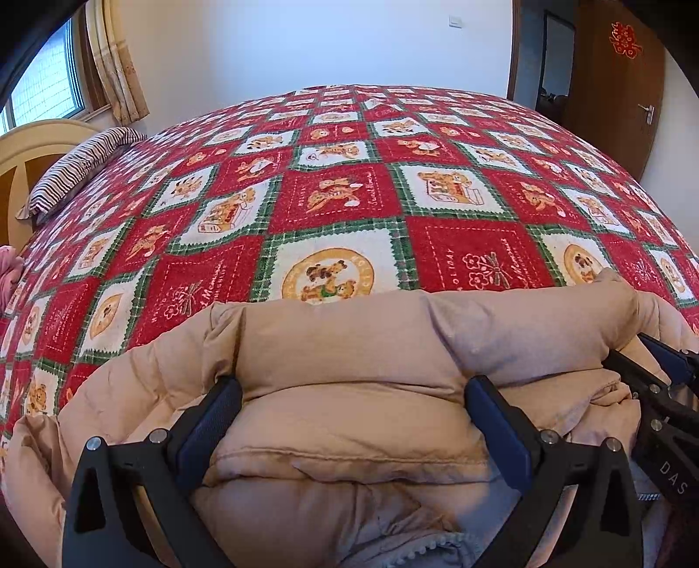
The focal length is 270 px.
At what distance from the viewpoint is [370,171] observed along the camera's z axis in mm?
218

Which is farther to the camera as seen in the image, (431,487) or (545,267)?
(545,267)

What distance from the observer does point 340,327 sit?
98 mm

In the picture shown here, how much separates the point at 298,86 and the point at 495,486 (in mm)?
1879

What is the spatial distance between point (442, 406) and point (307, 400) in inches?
1.87

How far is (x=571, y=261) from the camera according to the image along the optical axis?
14.4 centimetres

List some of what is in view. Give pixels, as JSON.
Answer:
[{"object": "striped pillow", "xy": [78, 171]}, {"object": "wooden headboard", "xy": [26, 144]}, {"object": "brown door", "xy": [620, 88]}]

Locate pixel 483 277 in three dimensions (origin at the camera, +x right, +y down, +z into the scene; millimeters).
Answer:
(74, -14, 139)

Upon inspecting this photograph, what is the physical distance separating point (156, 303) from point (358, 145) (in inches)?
10.12

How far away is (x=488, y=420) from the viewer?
3.09 inches

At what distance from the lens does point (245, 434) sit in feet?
0.256

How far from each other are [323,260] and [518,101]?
404.0 centimetres

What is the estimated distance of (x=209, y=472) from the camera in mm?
69

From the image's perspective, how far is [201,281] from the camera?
0.157 m

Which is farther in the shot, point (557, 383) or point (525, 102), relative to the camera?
point (525, 102)

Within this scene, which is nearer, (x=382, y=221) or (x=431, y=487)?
(x=431, y=487)

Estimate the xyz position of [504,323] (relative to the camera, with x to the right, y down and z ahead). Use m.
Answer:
(0.059, 0.009, 0.093)

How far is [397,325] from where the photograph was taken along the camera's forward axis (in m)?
0.098
